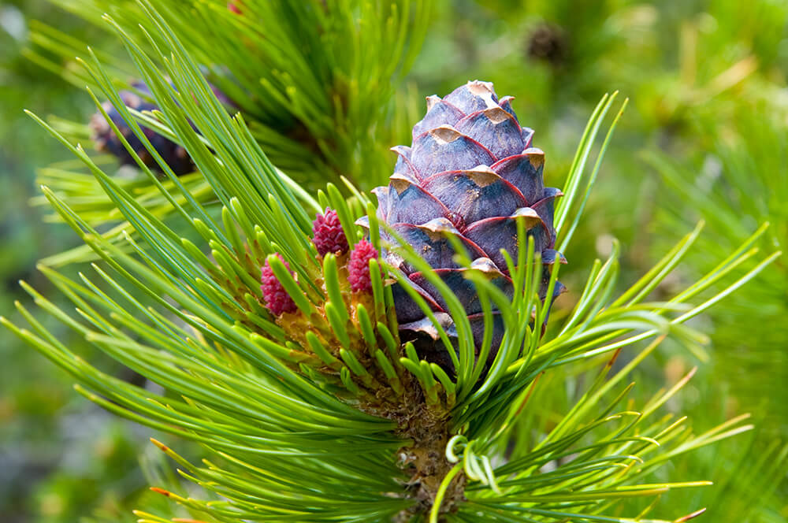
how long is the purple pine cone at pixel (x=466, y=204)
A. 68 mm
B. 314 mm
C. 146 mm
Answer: A.
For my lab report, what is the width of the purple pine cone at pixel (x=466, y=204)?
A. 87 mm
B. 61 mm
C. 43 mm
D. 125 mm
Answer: C.
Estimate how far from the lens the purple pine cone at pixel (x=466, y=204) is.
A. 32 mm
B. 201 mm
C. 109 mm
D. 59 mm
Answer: B.
